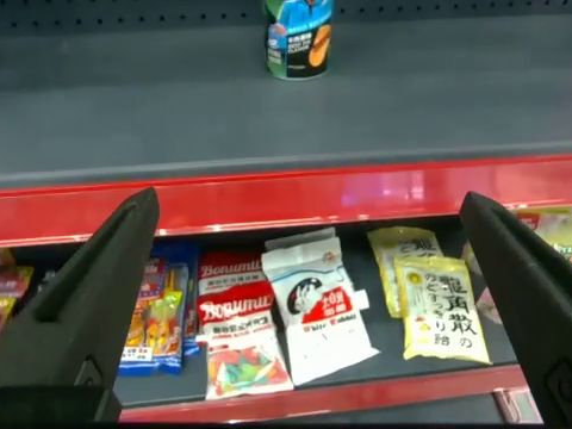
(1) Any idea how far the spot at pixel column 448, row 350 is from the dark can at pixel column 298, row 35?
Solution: Looks like 505 mm.
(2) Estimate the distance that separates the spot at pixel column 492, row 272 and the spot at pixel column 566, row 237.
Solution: approx 572 mm
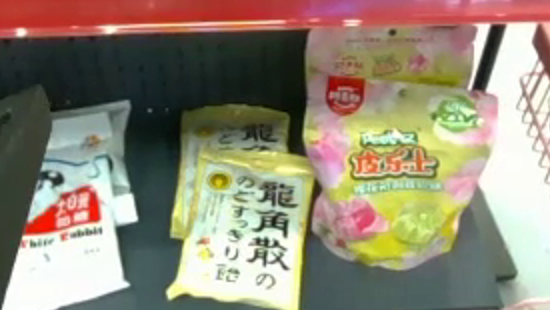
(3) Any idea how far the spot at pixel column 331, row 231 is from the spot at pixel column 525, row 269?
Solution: Looks like 745 mm.
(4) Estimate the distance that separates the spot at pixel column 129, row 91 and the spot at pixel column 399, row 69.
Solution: approx 331 mm
